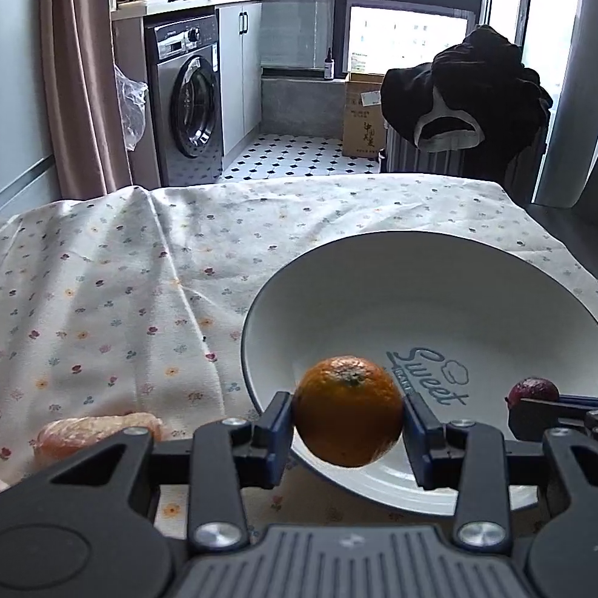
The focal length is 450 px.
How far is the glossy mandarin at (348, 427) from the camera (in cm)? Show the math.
Real span ≈ 3.7 cm
Edge pixels: (348, 355), (348, 468)
Span in pixels = 468 - 355 = 113 px
Depth = focal length * real span / span in pixels = 450 * 3.7 / 113 = 14.7 cm
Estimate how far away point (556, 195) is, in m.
1.20
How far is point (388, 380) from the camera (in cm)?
14.4
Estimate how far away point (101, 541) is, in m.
0.05
